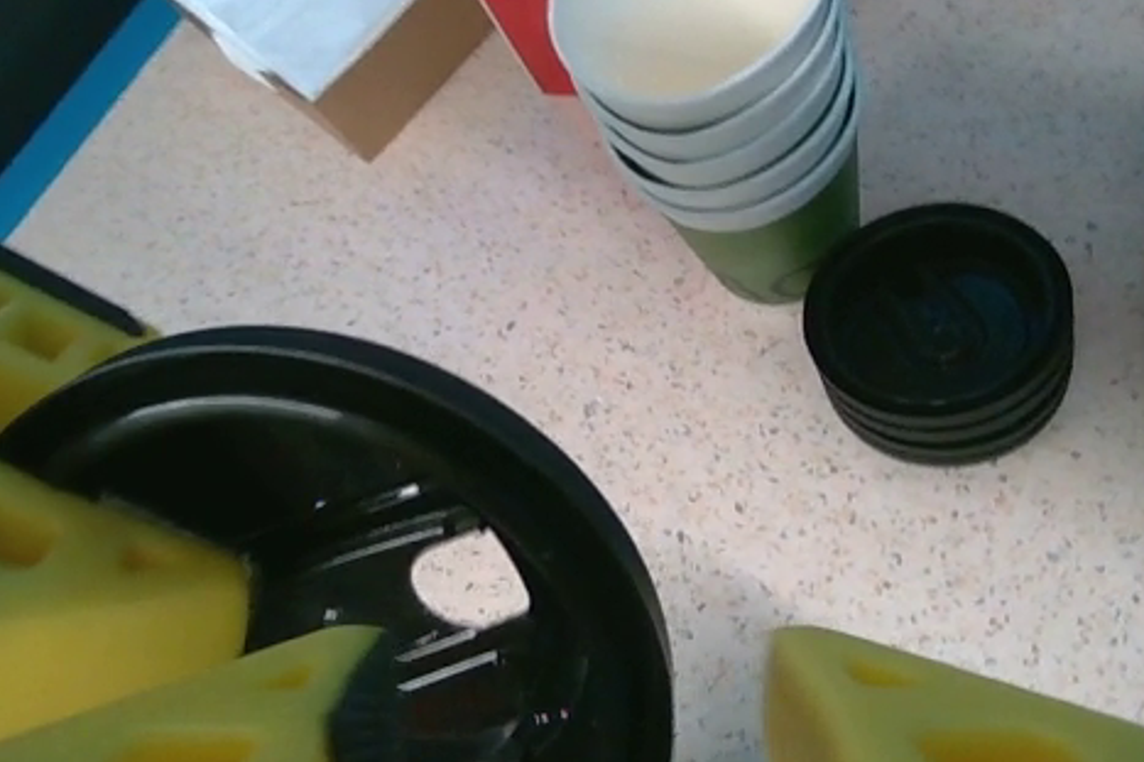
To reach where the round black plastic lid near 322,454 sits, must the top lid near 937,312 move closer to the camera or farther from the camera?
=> closer
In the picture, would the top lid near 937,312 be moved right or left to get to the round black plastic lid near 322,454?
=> left
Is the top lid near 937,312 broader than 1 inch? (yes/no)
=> Yes
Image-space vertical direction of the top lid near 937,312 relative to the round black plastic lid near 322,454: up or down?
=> up
